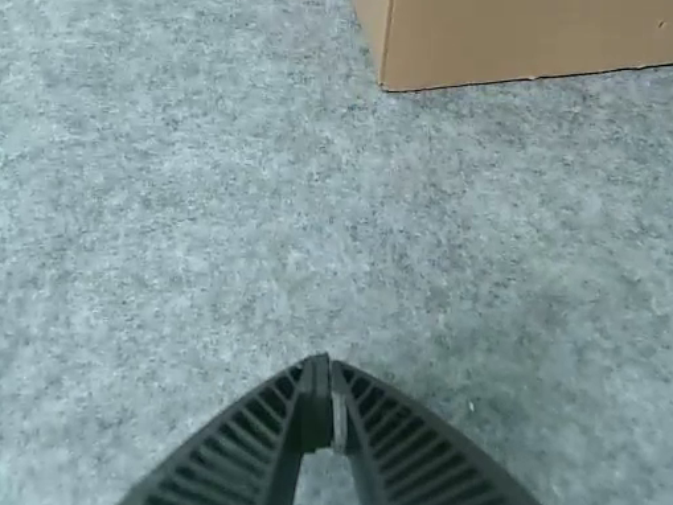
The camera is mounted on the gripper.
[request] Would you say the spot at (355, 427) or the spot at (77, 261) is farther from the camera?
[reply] the spot at (77, 261)
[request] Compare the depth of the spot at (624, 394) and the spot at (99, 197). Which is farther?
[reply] the spot at (99, 197)
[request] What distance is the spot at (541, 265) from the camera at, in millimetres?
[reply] approximately 211 millimeters
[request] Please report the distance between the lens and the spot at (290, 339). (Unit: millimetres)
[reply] approximately 193 millimeters
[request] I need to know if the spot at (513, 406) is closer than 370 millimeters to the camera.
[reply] yes
